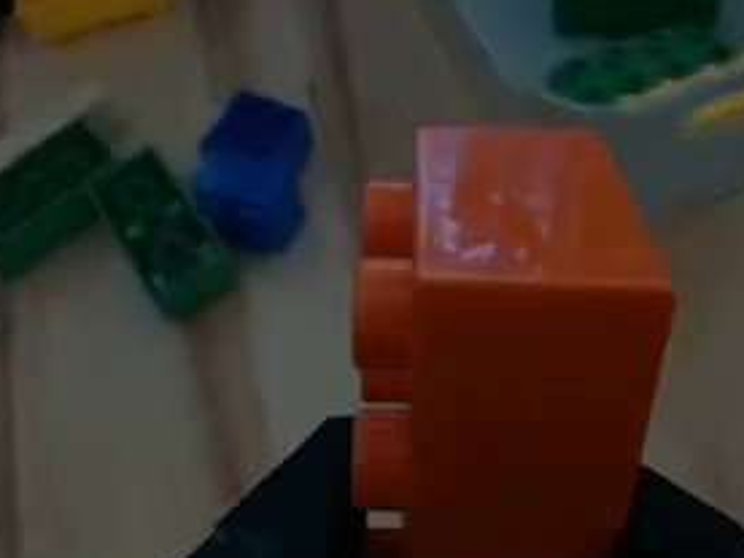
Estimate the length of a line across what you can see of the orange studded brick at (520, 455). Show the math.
Actual span ≈ 2.4 cm
Opposite edges: (357, 455), (637, 455)
Span in pixels = 637 - 357 = 280 px
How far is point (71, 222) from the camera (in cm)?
34.6
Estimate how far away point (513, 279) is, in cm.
6.5
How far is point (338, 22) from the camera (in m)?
0.391
